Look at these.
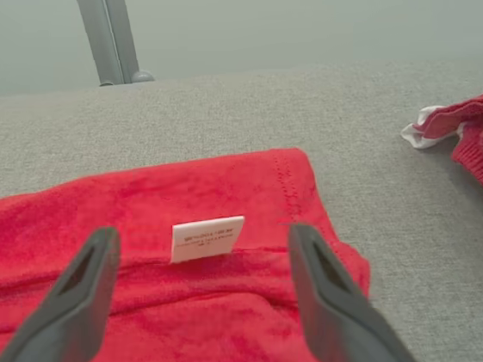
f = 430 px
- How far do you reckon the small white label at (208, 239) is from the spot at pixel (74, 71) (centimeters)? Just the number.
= 63.1
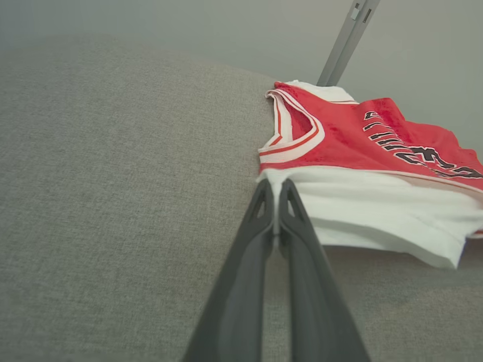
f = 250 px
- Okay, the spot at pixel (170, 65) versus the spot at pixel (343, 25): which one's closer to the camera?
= spot at pixel (170, 65)
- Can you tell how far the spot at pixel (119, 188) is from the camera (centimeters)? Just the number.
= 20.0
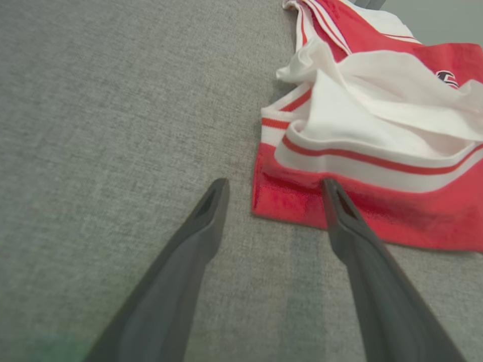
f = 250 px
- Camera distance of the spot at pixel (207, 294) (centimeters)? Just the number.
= 8.7
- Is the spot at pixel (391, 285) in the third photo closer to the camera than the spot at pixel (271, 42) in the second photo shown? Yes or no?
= yes
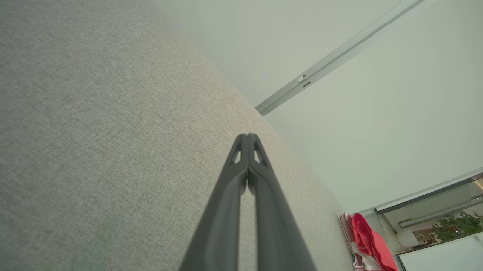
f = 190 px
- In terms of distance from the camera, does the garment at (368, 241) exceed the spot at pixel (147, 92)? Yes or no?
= yes
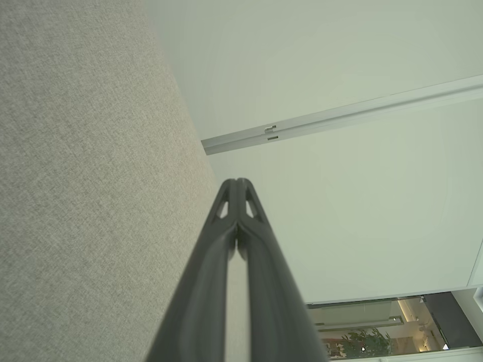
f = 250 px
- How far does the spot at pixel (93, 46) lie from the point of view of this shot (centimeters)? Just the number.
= 21.4
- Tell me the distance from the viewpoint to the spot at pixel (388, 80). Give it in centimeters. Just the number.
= 69.1
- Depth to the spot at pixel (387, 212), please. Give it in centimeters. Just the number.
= 95.8
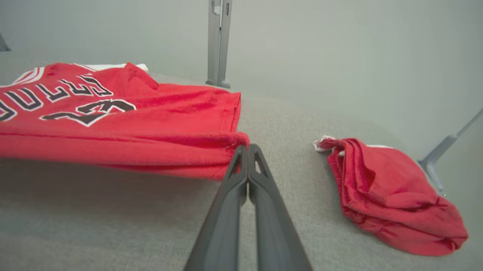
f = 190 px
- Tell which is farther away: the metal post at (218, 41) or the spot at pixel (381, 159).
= metal post at (218, 41)
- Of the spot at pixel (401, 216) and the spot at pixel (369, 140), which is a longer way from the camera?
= spot at pixel (369, 140)
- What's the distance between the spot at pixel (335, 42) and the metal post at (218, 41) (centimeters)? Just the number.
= 40.2
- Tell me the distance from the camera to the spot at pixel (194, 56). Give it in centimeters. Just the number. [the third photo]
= 13.4
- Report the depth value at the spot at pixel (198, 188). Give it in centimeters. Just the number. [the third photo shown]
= 10.1
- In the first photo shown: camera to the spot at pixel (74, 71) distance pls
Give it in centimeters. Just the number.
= 70.9
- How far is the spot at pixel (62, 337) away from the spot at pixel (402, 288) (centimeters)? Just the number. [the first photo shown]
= 16.4
